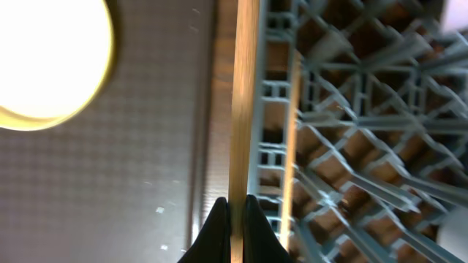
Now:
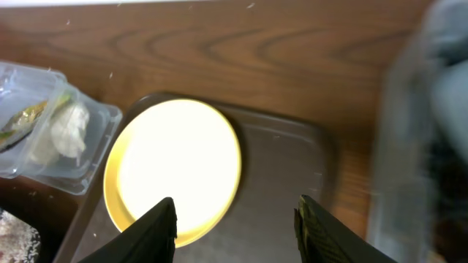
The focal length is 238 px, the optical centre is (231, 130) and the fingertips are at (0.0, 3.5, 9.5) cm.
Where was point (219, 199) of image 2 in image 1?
[89, 79]
